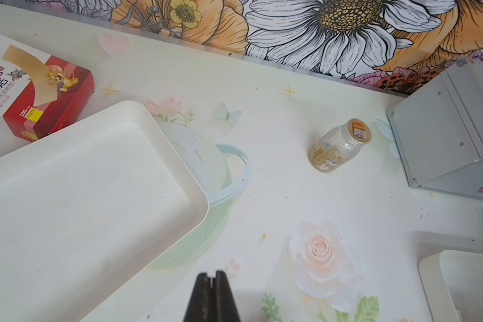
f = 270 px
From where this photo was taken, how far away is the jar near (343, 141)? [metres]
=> 0.399 metres
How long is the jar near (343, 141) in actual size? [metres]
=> 0.102 metres
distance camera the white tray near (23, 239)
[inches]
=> 11.8 inches
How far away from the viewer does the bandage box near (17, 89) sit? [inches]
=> 13.3 inches
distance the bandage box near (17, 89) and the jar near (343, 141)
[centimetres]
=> 44.5 centimetres
